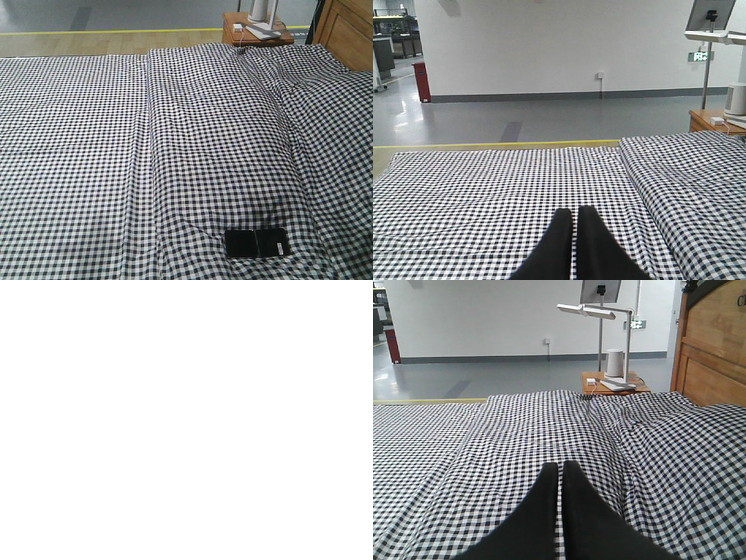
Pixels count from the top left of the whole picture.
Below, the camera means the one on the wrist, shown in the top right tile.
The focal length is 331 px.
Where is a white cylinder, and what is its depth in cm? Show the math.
Position in the image: (738, 98)
Edges: (736, 115), (737, 82)
Size in pixels = √((737 − 736)² + (115 − 82)²) = 33 px
Actual size ≈ 18.1 cm
Depth = focal length × actual size / size in pixels = 331 × 18.1 / 33 = 181.5 cm
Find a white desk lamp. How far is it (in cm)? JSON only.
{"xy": [729, 36], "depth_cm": 152.8}
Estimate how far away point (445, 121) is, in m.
3.869
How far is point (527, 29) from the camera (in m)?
4.411
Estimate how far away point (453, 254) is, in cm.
83.4
